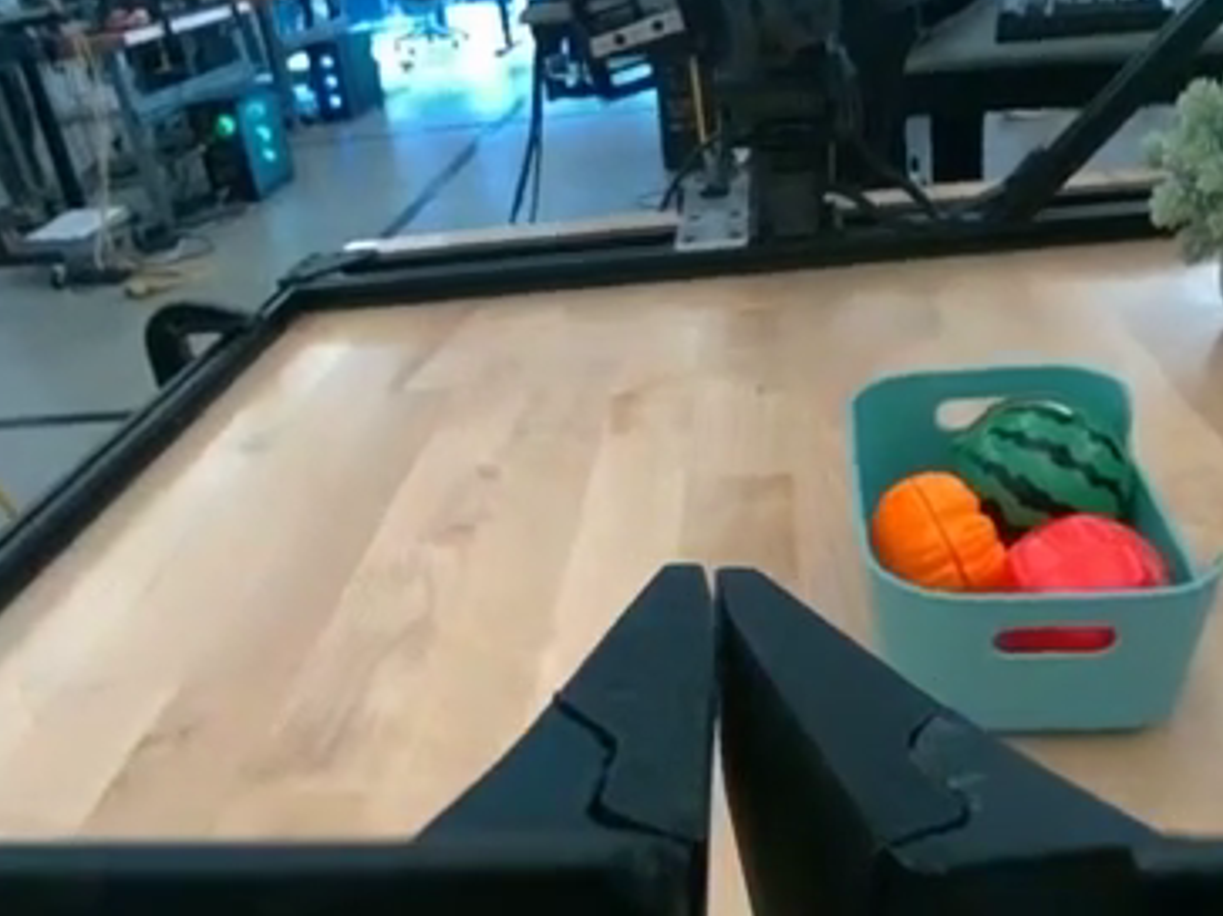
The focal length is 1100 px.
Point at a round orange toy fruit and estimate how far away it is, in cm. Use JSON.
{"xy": [934, 537], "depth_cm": 35.9}
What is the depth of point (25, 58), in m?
3.770
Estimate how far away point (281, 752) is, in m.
0.368
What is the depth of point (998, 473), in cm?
38.0
